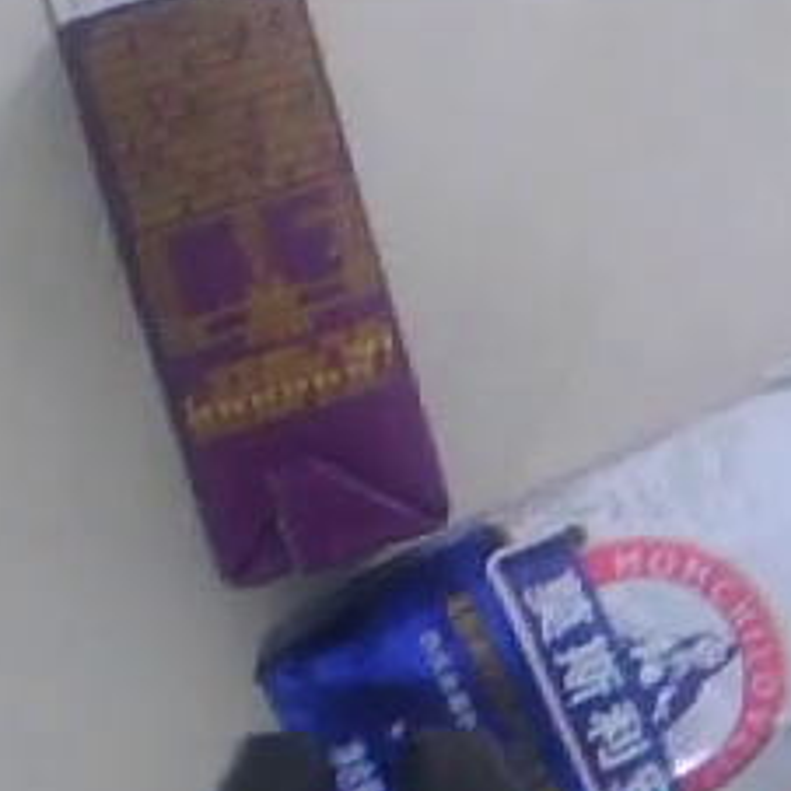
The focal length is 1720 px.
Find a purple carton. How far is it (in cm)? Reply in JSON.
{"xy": [239, 236], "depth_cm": 21.2}
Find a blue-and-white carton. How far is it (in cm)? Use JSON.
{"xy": [677, 638], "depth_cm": 22.0}
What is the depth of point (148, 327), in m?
0.215
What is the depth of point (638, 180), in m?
0.263
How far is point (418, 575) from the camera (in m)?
0.228
